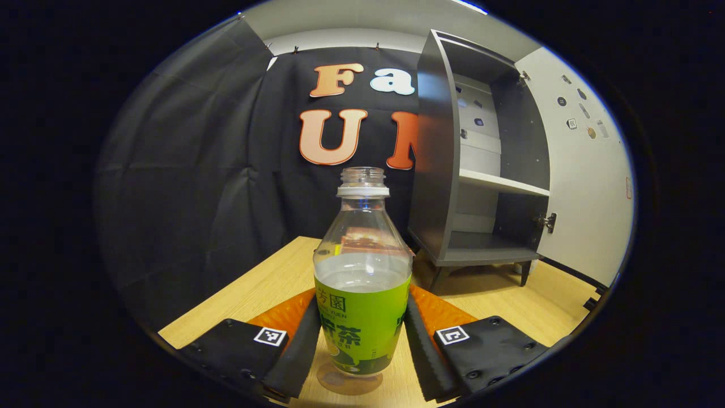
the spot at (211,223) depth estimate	55 centimeters
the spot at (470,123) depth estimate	57 centimeters
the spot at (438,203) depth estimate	38 centimeters
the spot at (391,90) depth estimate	72 centimeters
